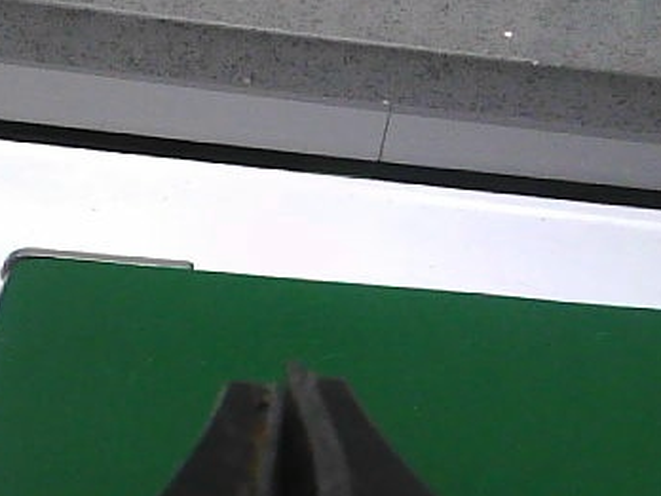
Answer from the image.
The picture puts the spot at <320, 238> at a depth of 542 mm.
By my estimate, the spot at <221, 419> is 106 mm from the camera.
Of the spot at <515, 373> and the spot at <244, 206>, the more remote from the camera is the spot at <244, 206>.
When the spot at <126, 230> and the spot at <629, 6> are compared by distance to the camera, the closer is the spot at <126, 230>.
